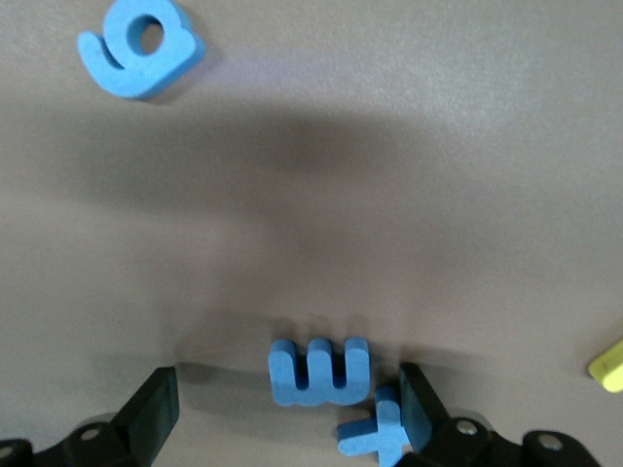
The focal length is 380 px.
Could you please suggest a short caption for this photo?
Blue letter shapes on a grey surface, seen from above a black gripper.
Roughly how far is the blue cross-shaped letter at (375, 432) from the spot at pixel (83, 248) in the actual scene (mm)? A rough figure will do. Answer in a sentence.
It comes to 127 mm.
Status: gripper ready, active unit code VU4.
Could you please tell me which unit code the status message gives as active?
The active unit code is VU4.
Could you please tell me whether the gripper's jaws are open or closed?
The gripper's jaws are open, with a wide gap between them.
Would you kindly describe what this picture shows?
Three blue letter-shaped pieces lie on a plain greyish surface, with a black gripper's jaws at the bottom and part of a yellow object at the right edge.
